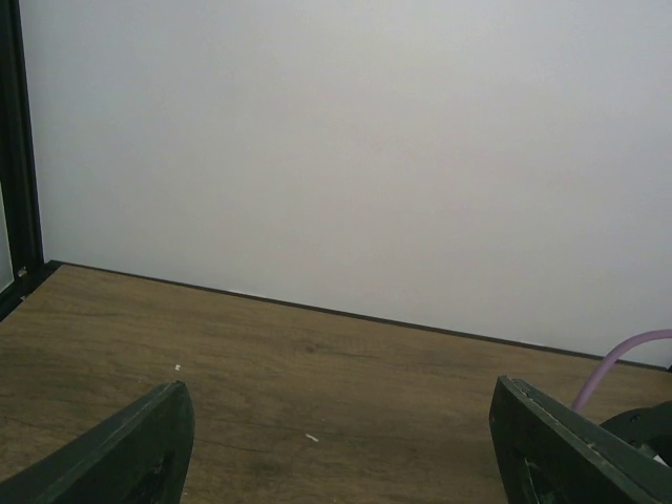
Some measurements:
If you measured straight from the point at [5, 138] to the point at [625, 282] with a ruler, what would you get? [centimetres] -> 97.7 centimetres
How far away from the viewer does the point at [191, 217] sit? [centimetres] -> 61.4 centimetres
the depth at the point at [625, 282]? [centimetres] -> 72.3 centimetres
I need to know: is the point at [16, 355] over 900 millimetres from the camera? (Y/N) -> N
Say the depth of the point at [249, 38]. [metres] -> 0.505 metres
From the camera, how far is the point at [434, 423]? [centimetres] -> 52.3 centimetres
